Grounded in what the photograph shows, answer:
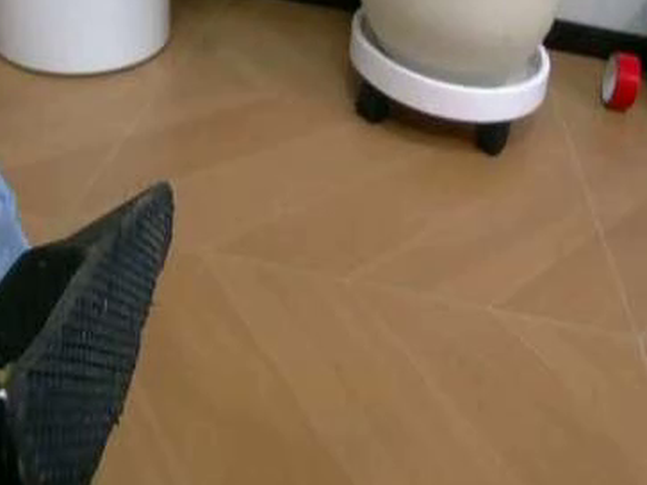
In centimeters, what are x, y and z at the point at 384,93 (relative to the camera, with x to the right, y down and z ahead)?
(11.5, -20.8, 105.3)

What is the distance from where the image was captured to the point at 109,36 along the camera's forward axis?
107.9 centimetres

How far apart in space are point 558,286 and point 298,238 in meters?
0.379

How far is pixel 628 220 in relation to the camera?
3.067 feet

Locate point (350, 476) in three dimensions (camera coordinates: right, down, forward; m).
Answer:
(0.029, 0.179, 0.598)

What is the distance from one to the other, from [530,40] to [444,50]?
14.9 centimetres

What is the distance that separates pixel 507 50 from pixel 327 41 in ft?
1.597

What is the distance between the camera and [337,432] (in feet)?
2.069

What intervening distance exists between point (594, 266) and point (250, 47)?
30.53 inches

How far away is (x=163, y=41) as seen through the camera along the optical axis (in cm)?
120.7

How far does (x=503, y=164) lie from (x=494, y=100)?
0.100 m

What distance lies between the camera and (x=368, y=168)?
973 mm

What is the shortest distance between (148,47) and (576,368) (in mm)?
904

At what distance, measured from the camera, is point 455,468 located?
61.1 centimetres

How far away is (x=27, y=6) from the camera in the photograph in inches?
40.24

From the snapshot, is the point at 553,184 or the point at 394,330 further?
the point at 553,184

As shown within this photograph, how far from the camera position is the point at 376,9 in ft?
3.218

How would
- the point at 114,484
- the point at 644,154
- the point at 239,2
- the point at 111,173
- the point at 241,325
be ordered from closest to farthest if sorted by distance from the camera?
the point at 114,484 < the point at 241,325 < the point at 111,173 < the point at 644,154 < the point at 239,2

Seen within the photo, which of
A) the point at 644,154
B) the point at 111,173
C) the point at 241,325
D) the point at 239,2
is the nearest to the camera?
the point at 241,325

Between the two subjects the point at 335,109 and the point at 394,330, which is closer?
the point at 394,330

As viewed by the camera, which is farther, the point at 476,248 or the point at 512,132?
the point at 512,132

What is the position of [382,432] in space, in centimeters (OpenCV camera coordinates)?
(6.6, 15.4, 63.4)

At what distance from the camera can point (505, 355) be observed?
0.719 metres
